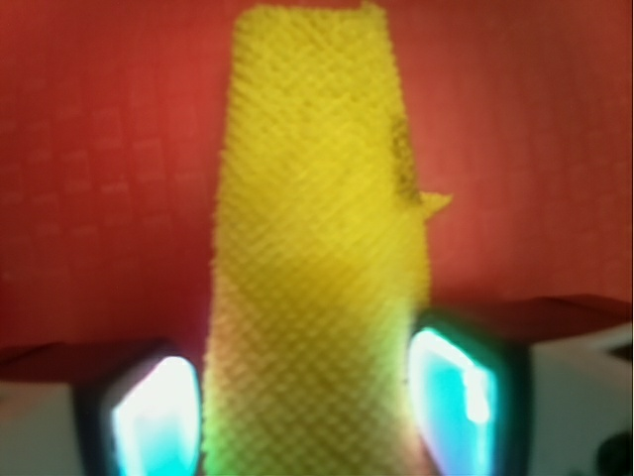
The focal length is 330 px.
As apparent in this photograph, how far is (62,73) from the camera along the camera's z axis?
77 mm

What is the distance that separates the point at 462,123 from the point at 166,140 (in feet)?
0.241

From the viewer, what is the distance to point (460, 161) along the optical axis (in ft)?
0.264

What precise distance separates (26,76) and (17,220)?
3.7cm

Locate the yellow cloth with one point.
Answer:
(317,198)

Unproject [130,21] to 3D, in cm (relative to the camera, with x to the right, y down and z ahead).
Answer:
(-4.3, -5.6, 7.7)

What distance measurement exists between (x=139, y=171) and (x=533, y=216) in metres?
0.101

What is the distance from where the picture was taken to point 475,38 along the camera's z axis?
0.080 m

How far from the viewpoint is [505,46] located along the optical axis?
80 millimetres

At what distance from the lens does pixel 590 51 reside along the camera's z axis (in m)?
0.080

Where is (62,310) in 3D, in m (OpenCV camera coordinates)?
(-0.060, 0.017, 0.079)

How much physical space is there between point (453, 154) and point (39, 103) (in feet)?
0.346

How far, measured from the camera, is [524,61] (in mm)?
80

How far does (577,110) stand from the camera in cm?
8.1

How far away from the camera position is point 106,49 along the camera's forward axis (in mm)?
77
